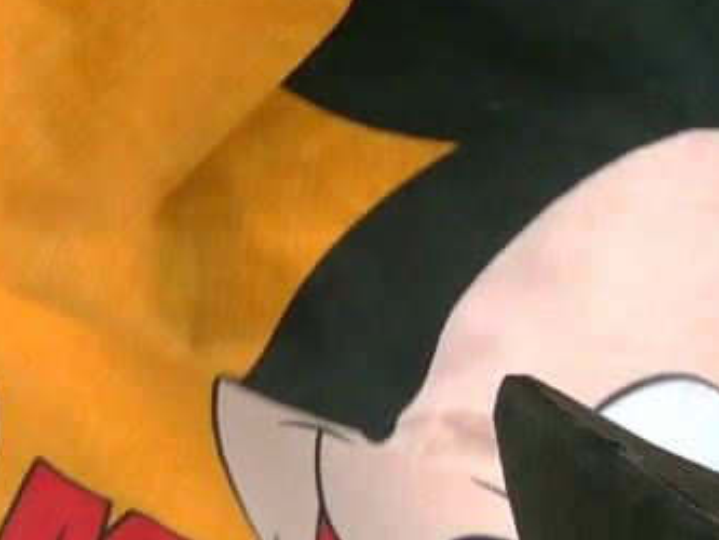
The range from the camera to the point at (74, 22) is 9.0 inches.
The z-distance from the camera to the point at (627, 210) is 9.0 inches.
The estimated depth of the point at (381, 46) from the camera is 8.5 inches.
The point at (428, 320) sits 9.8 inches from the camera.
The point at (404, 132) lies at roughly 8.8 inches from the camera.
